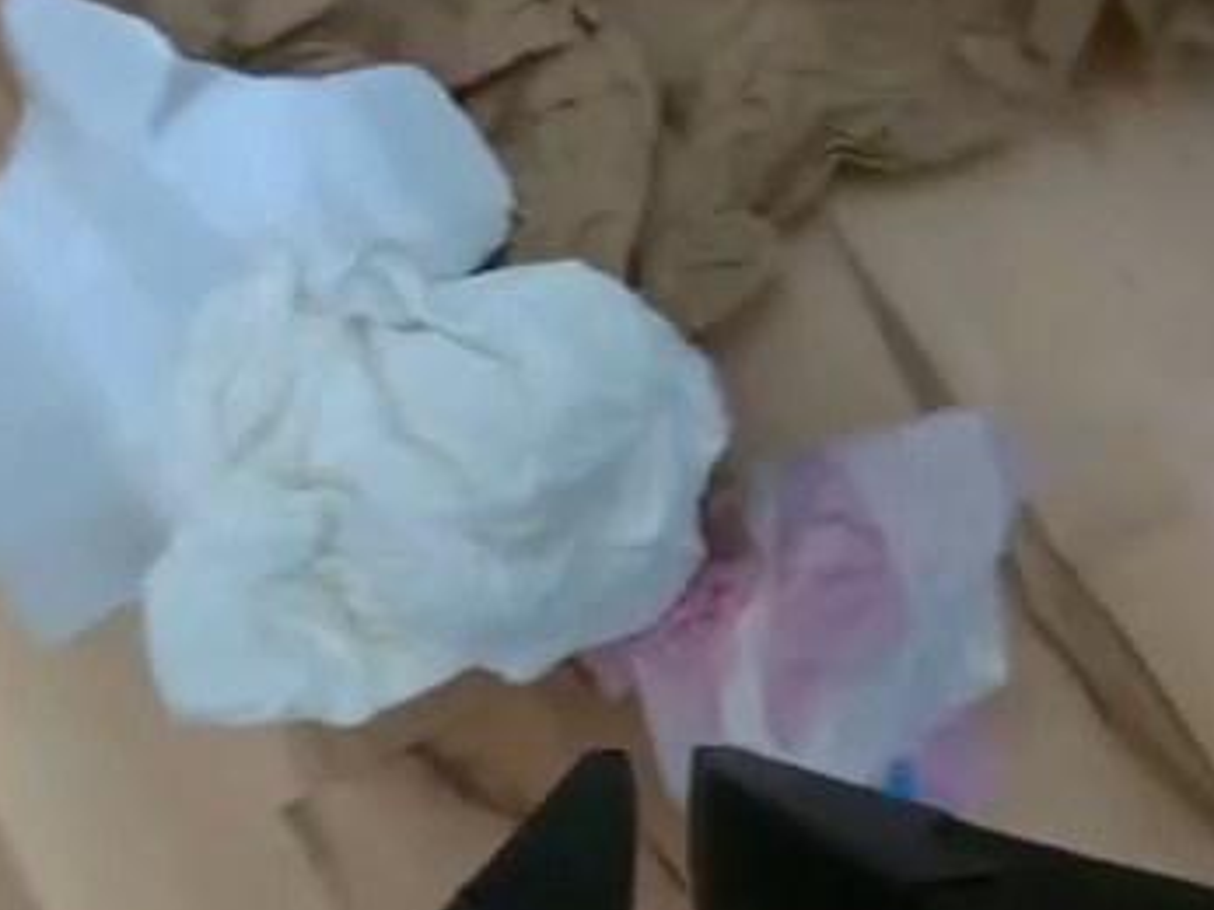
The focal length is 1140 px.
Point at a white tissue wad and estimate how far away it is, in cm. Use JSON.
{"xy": [442, 449], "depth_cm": 12.2}
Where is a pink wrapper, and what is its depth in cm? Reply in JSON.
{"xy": [848, 607], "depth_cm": 13.9}
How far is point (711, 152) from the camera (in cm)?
14.6
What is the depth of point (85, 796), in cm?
17.5
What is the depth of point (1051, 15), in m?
0.141
